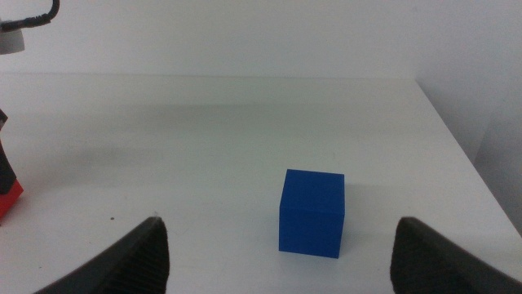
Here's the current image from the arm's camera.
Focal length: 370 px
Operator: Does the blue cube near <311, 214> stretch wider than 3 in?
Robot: no
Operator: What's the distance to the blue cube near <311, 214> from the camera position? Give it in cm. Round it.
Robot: 28 cm
